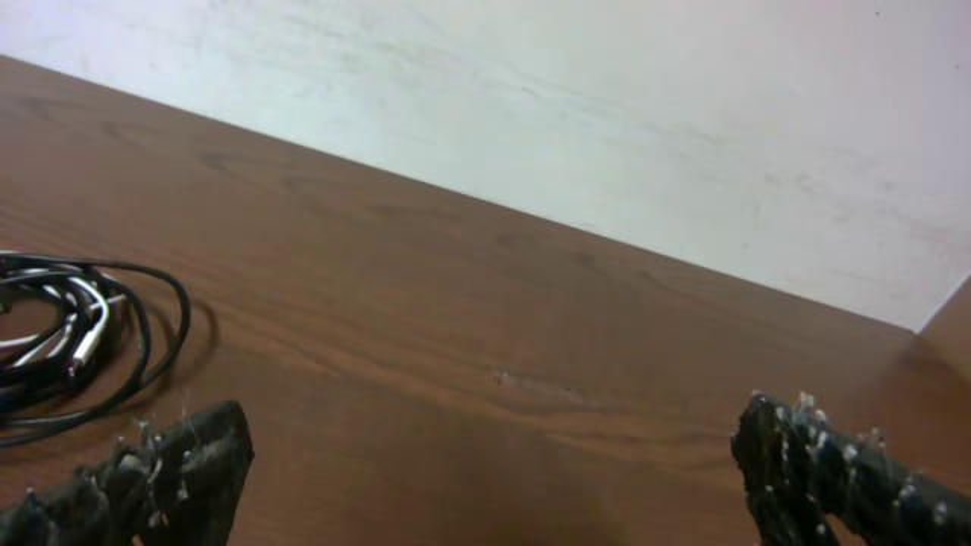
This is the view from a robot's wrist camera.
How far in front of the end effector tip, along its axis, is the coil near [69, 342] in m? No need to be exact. 0.16 m or so.
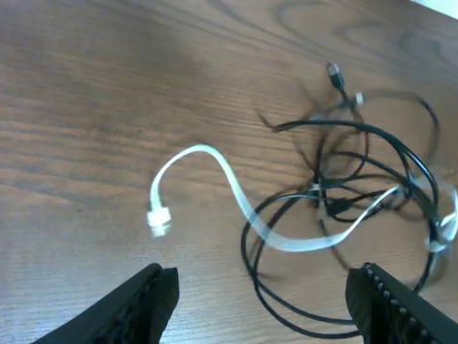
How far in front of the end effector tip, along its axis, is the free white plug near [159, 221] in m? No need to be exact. 0.18 m or so.
